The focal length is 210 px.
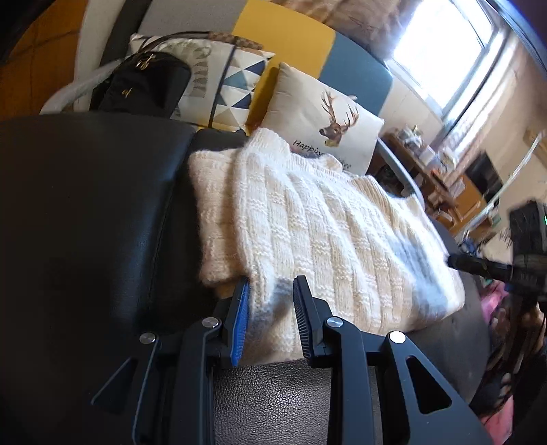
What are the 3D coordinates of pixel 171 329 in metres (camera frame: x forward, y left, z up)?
(0.127, 0.072, -0.075)

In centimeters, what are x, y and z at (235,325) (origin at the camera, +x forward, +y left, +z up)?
(8.1, 1.5, -4.2)

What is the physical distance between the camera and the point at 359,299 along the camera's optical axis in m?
0.15

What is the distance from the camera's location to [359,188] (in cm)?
27.8

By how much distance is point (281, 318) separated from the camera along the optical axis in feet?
0.40

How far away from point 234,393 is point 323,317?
0.09 meters

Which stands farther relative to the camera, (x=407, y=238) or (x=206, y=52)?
(x=206, y=52)

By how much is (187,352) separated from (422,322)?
0.25 metres

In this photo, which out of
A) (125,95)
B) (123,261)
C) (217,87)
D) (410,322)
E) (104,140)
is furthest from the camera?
(217,87)

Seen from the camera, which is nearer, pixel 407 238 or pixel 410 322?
pixel 410 322

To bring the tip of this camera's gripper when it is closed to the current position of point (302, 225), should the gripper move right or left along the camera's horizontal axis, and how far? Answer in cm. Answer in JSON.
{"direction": "right", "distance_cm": 2.6}

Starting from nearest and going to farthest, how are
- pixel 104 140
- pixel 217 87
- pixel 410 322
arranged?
pixel 410 322 → pixel 104 140 → pixel 217 87

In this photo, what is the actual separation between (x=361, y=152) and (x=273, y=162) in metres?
0.74

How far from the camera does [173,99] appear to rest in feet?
1.52

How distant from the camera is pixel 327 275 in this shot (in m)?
0.15

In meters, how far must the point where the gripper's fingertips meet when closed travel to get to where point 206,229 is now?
0.06

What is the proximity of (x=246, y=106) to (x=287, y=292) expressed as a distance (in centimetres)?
68.7

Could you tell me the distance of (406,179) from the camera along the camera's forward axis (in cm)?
69.8

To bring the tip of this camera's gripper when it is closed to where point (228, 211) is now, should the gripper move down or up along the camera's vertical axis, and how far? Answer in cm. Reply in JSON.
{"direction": "up", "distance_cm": 4.6}

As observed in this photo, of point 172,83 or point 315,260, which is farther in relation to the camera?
point 172,83

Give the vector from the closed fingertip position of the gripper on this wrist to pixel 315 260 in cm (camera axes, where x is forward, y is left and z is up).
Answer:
(2.2, -3.3, 0.9)

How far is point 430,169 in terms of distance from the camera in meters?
1.10

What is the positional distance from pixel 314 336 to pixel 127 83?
2.428ft

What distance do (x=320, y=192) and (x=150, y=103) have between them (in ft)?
1.76

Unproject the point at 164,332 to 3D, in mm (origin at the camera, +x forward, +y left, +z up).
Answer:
(123, 77, -76)

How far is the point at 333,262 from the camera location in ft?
0.52

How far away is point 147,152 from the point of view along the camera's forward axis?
223 mm
